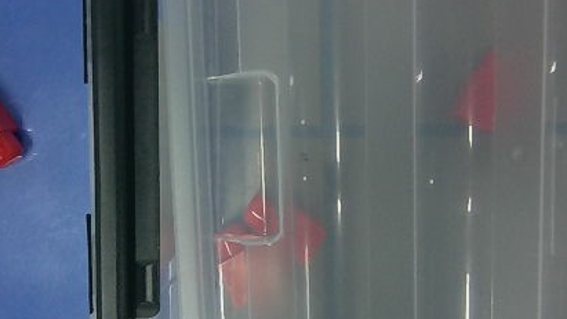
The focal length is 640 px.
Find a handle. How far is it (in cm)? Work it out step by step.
Pixel: (120, 18)
Endpoints: (92, 147), (157, 146)
Apparent size = √((157 − 92)² + (147 − 146)²) = 65 px
Physical size ≈ 3.2 cm
Depth = focal length × physical size ÷ apparent size = 640 × 3.2 ÷ 65 = 31.5 cm
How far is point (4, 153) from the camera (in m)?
0.47
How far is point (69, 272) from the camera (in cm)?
50.2
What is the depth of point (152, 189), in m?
0.33
